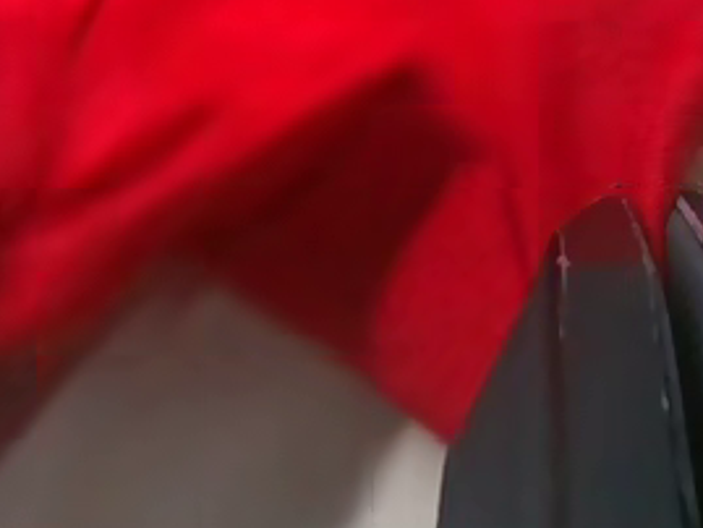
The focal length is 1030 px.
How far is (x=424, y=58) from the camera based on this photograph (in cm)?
10.8

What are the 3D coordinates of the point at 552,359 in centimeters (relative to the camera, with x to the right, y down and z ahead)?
(1.3, 0.6, 6.8)

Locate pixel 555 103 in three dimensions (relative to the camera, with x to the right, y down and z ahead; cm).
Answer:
(2.0, -1.6, 10.0)

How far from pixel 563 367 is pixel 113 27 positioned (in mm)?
81

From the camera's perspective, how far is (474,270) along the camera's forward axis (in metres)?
0.10

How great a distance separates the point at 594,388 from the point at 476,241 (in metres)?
0.04

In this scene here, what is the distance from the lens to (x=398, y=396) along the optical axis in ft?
0.34

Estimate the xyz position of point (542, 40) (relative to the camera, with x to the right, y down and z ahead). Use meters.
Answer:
(0.019, -0.023, 0.102)

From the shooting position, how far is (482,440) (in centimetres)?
6.8

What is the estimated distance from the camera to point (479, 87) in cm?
10.4

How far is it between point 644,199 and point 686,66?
0.01 meters

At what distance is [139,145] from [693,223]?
2.41 inches

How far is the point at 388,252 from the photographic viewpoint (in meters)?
0.11

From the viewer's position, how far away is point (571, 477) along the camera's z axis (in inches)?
2.41

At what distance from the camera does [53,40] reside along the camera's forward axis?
128mm

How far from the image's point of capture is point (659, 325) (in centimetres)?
6.8
